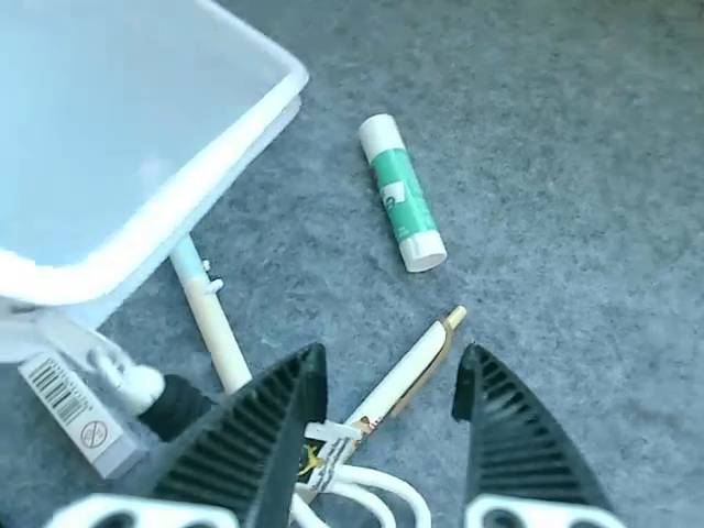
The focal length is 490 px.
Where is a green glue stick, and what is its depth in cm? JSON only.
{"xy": [421, 246], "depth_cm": 23.2}
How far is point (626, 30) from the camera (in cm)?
31.9
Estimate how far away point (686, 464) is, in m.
0.22
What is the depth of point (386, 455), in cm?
21.3
